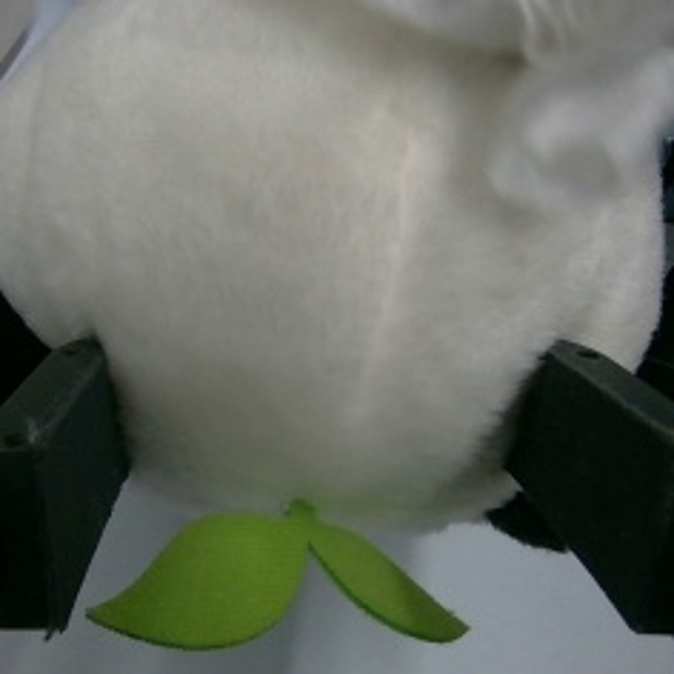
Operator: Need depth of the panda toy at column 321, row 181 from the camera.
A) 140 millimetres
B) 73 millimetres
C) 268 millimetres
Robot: B) 73 millimetres
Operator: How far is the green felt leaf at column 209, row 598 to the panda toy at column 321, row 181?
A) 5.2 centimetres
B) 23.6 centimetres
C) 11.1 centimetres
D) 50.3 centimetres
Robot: A) 5.2 centimetres
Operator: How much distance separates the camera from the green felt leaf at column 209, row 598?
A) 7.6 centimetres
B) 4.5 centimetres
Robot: A) 7.6 centimetres
